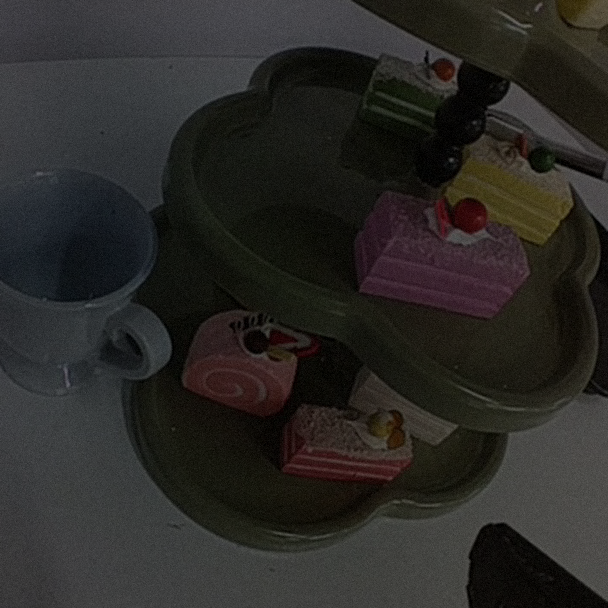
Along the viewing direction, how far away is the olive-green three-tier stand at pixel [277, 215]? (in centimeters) Its depth is about 24.5 cm.
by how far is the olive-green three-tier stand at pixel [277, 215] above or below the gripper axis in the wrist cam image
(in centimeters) Should be 0.1 cm up.
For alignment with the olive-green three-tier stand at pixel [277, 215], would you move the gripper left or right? Right, as far as I can tell.
